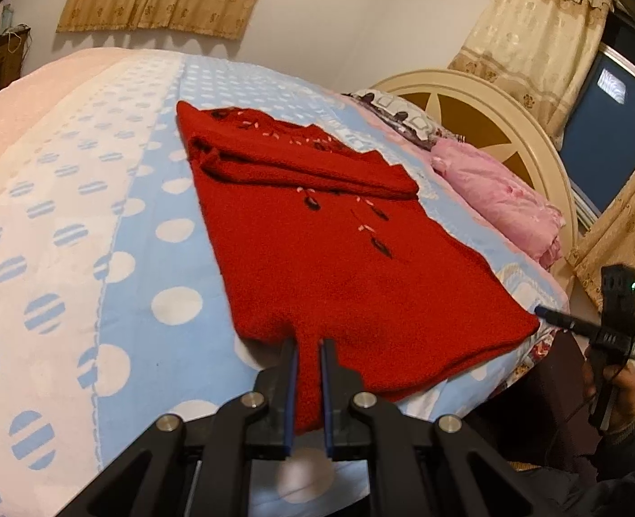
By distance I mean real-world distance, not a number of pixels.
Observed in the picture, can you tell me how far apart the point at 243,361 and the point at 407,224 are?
0.933 feet

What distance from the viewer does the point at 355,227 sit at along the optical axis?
11.10 inches

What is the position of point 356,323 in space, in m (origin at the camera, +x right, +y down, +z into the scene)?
(0.025, 0.041, 0.169)

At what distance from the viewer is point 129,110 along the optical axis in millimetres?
321

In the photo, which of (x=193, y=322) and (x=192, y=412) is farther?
(x=193, y=322)

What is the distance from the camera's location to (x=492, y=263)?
440 mm

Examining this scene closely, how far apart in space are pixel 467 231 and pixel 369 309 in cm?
45.2

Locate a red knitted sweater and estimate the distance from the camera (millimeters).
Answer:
(340, 258), 228 millimeters

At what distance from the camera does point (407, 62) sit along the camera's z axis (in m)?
1.487

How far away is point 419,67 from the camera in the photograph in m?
1.422

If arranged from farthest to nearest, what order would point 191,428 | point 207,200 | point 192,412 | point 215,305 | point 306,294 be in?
point 207,200, point 306,294, point 215,305, point 192,412, point 191,428

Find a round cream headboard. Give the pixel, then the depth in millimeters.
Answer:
(506, 118), 974 millimeters

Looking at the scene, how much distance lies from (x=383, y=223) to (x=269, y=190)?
13.8cm

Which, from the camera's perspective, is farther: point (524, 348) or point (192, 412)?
point (524, 348)

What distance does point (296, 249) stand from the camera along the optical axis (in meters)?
0.217

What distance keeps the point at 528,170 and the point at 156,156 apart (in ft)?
4.433

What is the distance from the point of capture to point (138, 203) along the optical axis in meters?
0.196

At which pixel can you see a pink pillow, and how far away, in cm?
(497, 199), 72.2 cm

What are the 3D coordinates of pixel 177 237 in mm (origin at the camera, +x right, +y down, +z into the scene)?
(-104, -17, 186)

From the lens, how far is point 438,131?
3.721ft
